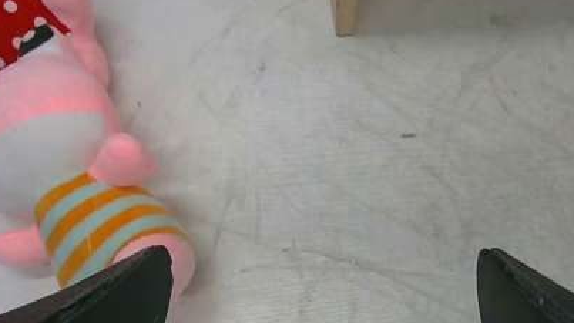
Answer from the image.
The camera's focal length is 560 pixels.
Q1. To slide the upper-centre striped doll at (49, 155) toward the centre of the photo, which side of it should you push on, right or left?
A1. left

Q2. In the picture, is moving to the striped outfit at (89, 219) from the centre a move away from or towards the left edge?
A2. towards

